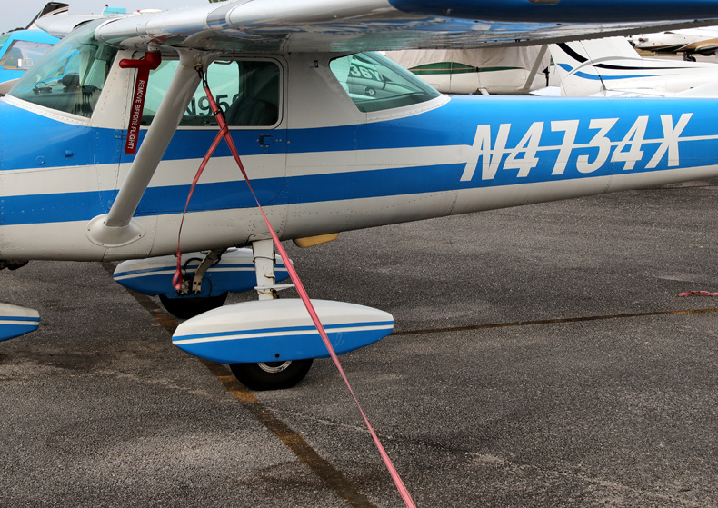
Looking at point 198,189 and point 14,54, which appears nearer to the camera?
point 198,189

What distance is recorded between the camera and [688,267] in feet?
26.6

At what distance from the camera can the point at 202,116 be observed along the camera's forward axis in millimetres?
5480

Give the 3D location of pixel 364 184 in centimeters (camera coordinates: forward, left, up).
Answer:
(588, -4, 43)

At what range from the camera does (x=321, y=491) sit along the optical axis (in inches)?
157

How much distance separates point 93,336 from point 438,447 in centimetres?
282

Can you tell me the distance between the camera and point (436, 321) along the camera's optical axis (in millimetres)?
6600

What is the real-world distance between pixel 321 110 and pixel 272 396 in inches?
66.8

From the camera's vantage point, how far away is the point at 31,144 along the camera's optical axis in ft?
17.3

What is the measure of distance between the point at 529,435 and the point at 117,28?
2.94 meters

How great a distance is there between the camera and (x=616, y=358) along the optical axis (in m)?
5.68

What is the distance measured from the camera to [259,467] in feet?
13.9

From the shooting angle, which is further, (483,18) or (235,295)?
(235,295)

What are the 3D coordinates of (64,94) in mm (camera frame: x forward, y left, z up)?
(5376, 1631, 888)

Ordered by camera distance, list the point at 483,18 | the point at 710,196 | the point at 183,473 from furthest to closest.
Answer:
the point at 710,196, the point at 183,473, the point at 483,18

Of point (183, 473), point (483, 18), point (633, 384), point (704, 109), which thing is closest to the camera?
point (483, 18)

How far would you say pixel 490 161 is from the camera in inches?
243

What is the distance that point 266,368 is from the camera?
523 cm

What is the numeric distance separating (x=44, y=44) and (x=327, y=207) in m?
8.73

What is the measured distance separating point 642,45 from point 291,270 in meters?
29.3

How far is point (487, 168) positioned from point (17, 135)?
2831 millimetres

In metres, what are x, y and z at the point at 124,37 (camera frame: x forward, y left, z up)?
(5.00, 1.22, 1.13)

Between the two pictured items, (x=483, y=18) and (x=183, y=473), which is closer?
(x=483, y=18)
